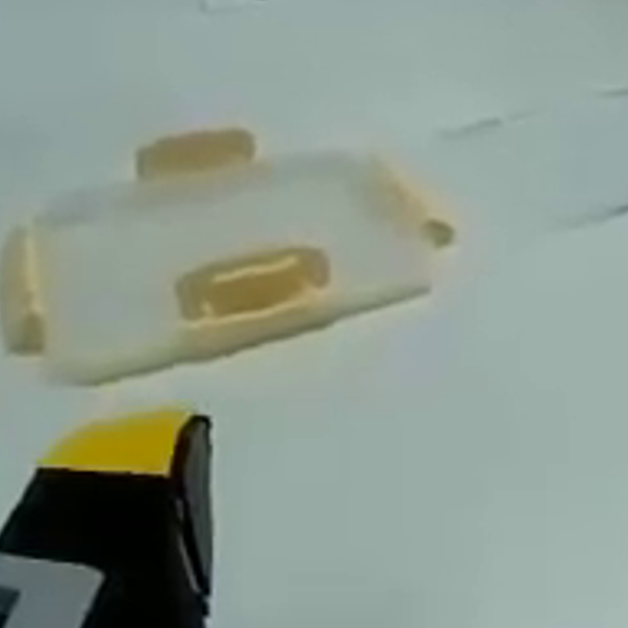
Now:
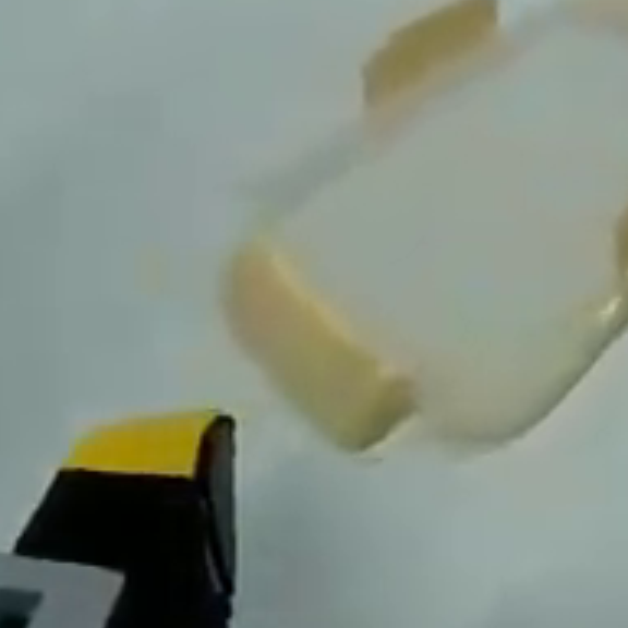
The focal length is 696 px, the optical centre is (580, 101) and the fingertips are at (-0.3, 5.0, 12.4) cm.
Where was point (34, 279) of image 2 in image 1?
out of view
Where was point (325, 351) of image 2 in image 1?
[19, 289]
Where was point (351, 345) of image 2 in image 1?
[30, 291]
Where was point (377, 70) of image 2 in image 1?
[148, 157]
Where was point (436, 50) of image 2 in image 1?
[205, 159]
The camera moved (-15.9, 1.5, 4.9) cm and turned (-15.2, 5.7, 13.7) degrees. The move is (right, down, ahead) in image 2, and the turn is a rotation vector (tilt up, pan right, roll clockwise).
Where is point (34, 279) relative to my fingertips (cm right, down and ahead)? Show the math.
Match in image 1: out of view, so can't triangulate
Estimated depth ≈ 16.5 cm
Right of the camera ≈ -17.4 cm
Down from the camera ≈ 5.7 cm
Offset = (right, down, depth) - fingertips = (-17.4, 5.7, 16.5) - (-0.3, 5.0, 12.4) = (-17.1, 0.7, 4.1) cm
Would closing now pinch that exact spot? no
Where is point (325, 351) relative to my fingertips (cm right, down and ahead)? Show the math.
Match in image 1: (19, 289)
Lens distortion: too large to triangulate
Estimated depth ≈ 15.0 cm
Right of the camera ≈ -6.1 cm
Down from the camera ≈ 6.0 cm
Offset = (right, down, depth) - fingertips = (-6.1, 6.0, 15.0) - (-0.3, 5.0, 12.4) = (-5.8, 1.0, 2.6) cm
Would closing now pinch that exact spot? no
